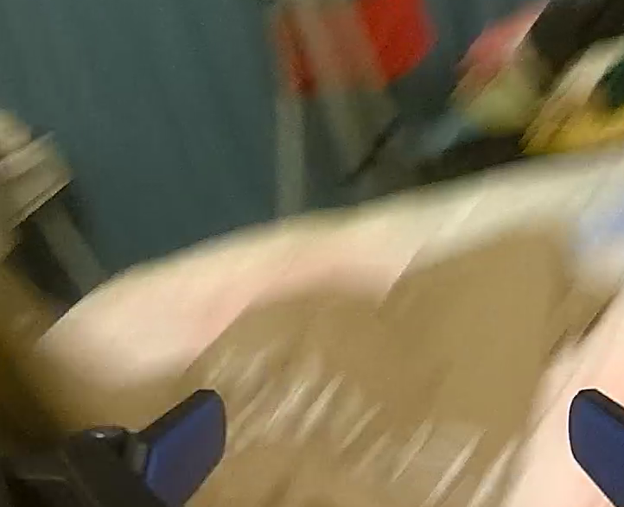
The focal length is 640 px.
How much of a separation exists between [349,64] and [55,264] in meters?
1.245

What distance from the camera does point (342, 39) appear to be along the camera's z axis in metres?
1.267

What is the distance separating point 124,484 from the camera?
0.080m

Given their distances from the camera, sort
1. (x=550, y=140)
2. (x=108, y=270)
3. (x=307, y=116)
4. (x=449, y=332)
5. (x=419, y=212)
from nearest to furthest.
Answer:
(x=449, y=332)
(x=419, y=212)
(x=550, y=140)
(x=307, y=116)
(x=108, y=270)

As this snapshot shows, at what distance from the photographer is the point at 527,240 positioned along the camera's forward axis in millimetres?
486

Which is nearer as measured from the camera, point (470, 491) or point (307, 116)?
point (470, 491)

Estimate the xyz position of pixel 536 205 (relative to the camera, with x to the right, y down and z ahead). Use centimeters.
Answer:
(21.0, -4.5, 57.7)

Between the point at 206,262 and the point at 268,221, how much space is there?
1.136 m

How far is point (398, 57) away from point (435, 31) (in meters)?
0.344

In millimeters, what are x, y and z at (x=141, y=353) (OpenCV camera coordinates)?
(-170, 98, 615)

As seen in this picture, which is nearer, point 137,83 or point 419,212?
point 419,212

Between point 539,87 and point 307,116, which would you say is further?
point 307,116

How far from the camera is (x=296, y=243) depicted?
0.701m

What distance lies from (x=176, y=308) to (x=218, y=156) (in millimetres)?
1204

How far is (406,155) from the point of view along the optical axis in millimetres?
1460

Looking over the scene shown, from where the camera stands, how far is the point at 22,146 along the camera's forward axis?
5.970 feet

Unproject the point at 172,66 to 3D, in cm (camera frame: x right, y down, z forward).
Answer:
(-40.0, -51.7, 172.4)

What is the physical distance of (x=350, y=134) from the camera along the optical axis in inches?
47.03

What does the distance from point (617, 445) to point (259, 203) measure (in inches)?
69.58

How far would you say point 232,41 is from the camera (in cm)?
165.9

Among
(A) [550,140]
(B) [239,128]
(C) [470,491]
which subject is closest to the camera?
(C) [470,491]

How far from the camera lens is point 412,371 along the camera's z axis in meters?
0.438

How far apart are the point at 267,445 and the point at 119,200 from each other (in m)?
1.633
